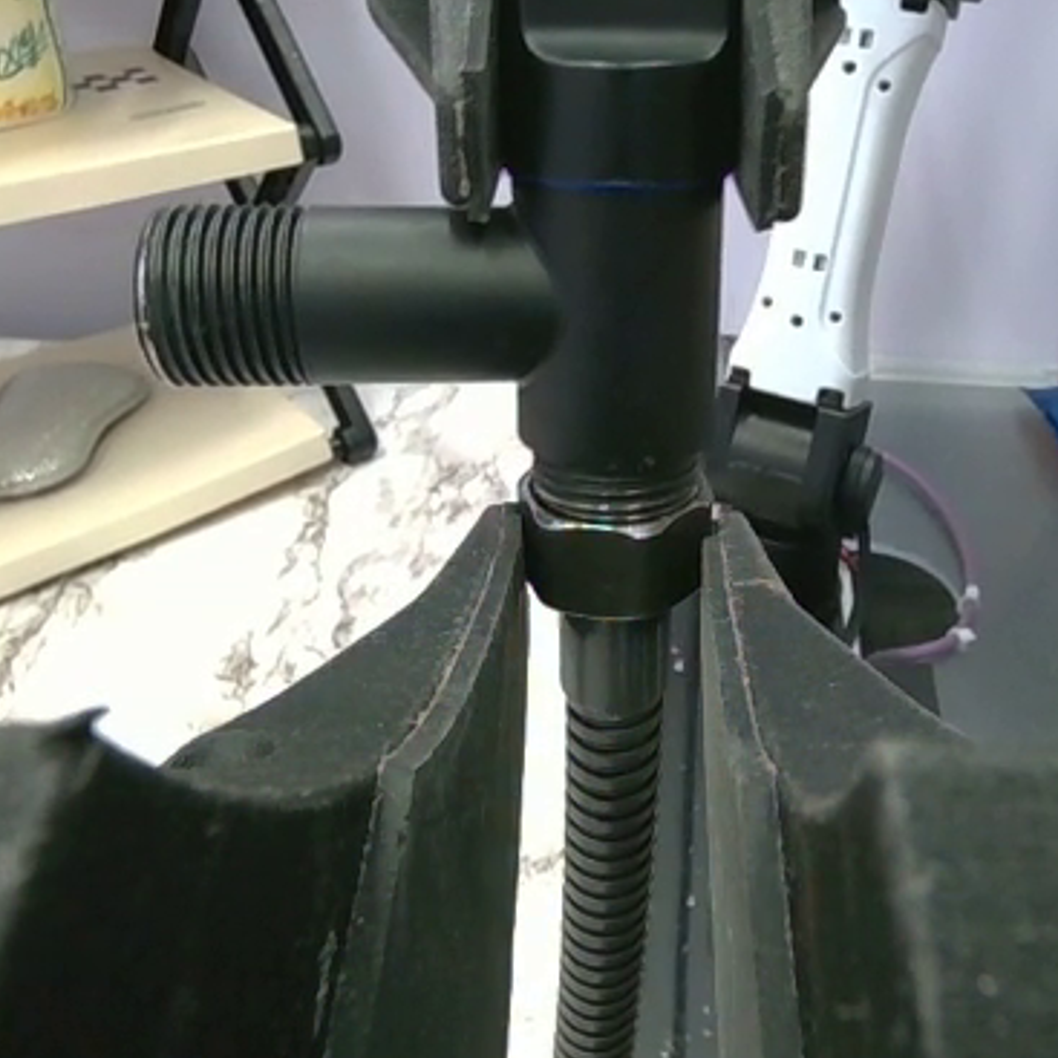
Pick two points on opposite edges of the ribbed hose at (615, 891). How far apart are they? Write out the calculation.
True span: about 1.2 cm
Edges: (567, 890), (648, 893)
Span in pixels = sqrt((648 - 567)^2 + (893 - 890)^2) = 81 px
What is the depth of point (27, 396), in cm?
72.9
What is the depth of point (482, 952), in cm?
9.9
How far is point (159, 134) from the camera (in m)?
0.611
